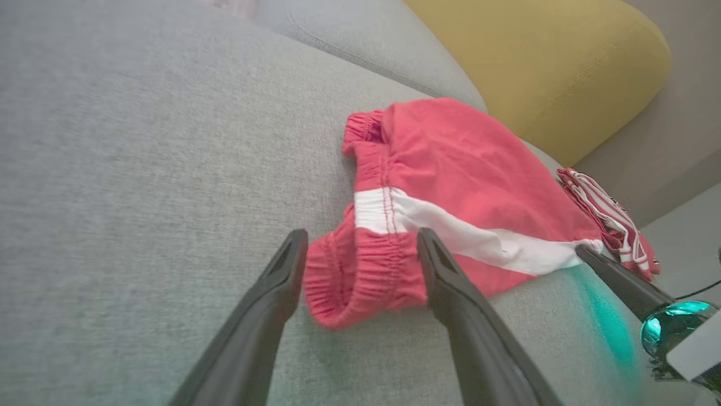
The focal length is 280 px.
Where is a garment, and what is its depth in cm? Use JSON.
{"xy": [624, 240], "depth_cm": 35.6}
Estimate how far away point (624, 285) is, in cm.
22.9
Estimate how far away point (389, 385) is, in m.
0.132
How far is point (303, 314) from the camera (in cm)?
12.9
